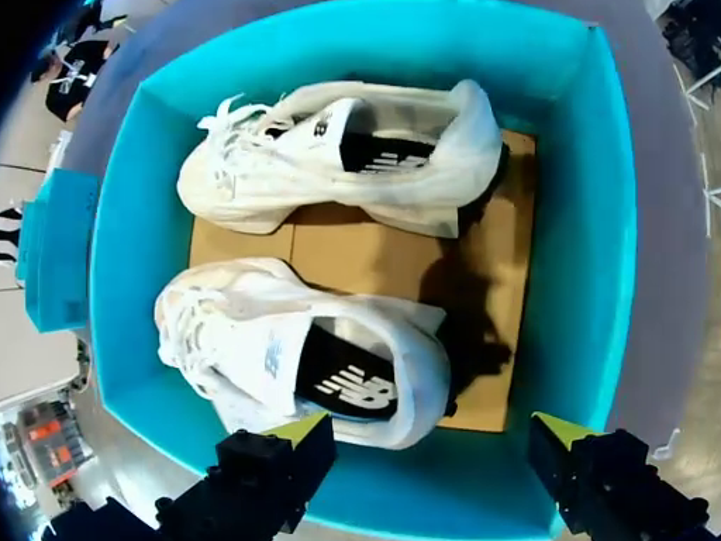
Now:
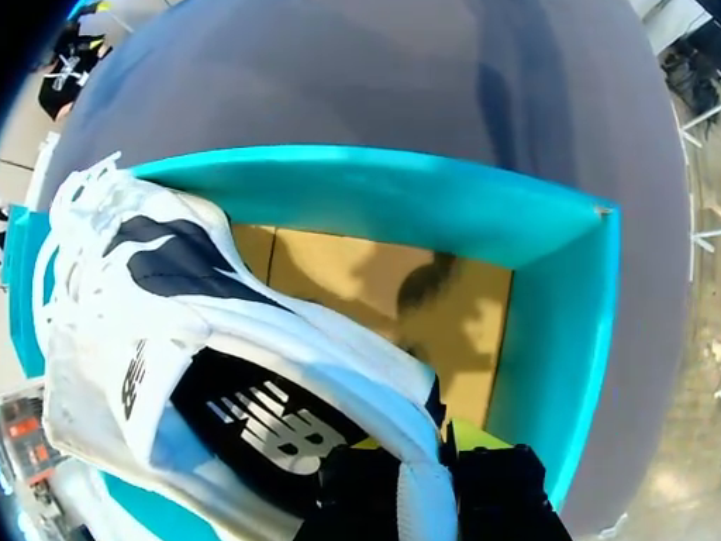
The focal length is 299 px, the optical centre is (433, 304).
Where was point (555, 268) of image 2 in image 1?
[570, 95]
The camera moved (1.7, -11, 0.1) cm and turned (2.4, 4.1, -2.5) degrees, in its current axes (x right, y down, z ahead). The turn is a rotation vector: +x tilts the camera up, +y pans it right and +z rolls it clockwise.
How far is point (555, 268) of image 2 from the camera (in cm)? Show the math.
Same point in image 1: (570, 95)
Lens distortion: too large to triangulate
Depth ≈ 16.1 cm
